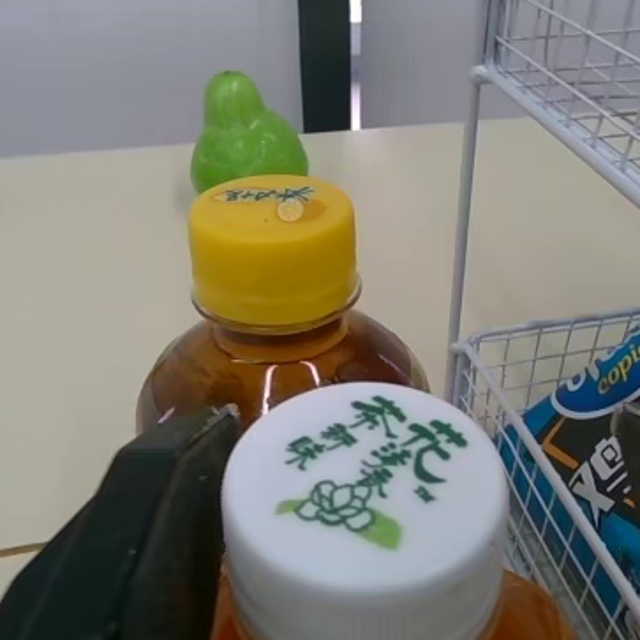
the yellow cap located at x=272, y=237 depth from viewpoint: 113 mm.
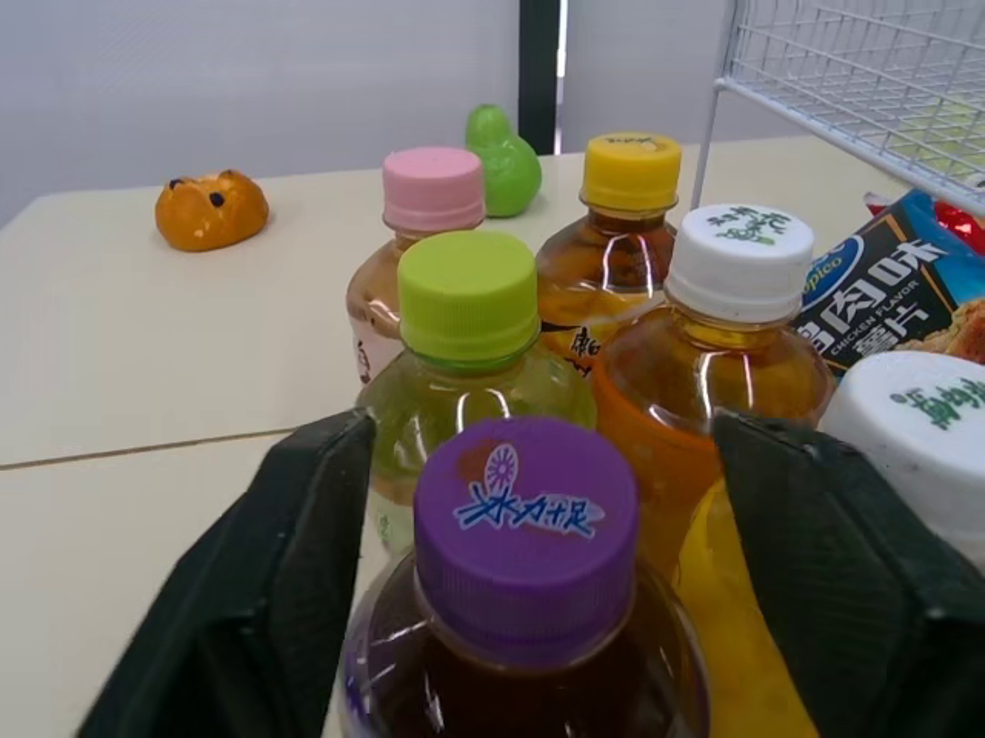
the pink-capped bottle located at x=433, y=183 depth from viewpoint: 169 mm.
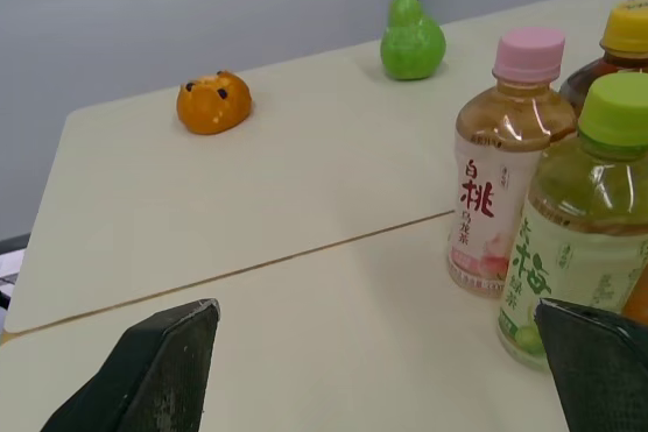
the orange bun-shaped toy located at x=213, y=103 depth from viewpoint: 486 mm.
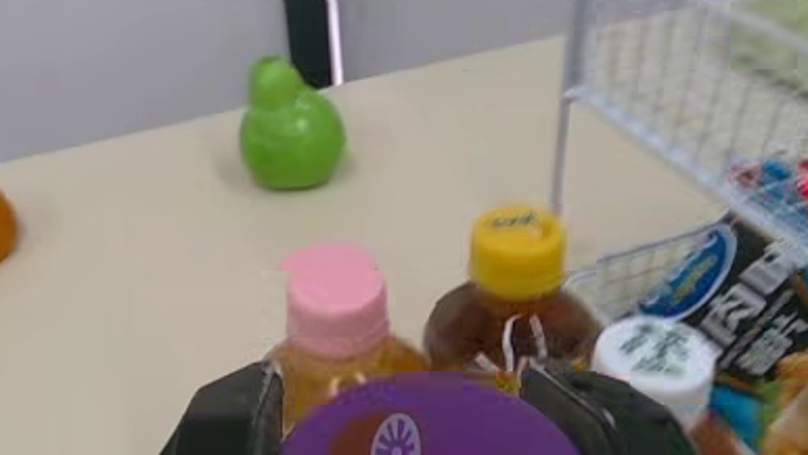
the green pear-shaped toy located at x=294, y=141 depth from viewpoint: 554 mm.
